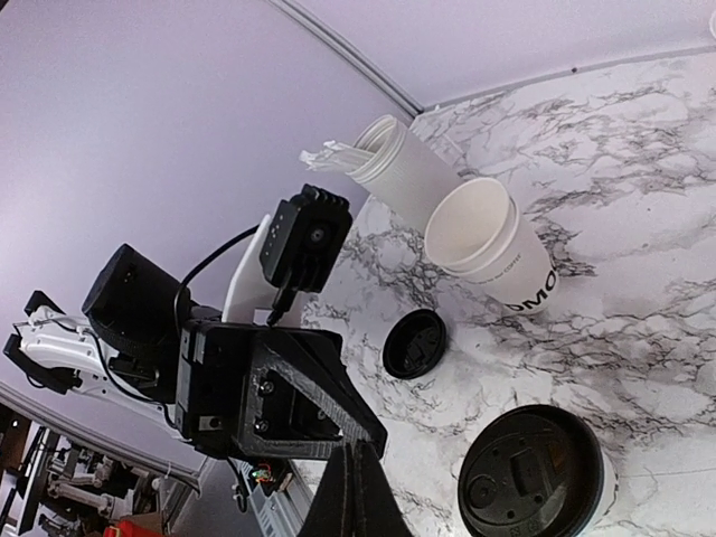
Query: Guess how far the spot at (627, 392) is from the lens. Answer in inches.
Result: about 9.3 inches
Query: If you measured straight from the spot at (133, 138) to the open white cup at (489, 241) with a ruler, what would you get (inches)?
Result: about 26.5 inches
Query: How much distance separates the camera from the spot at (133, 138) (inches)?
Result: about 25.0 inches
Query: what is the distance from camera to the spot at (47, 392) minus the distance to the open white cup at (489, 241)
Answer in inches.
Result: about 13.7 inches
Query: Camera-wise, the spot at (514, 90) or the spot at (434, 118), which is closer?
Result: the spot at (514, 90)
